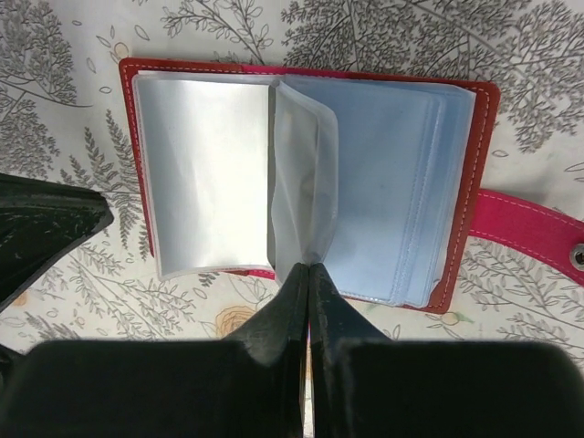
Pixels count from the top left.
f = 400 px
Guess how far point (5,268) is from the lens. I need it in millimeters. 160
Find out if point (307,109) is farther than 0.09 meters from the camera yes
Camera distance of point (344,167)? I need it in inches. 5.7
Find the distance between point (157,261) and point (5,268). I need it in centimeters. 5.9
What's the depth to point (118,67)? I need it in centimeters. 18.8
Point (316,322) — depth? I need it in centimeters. 8.8
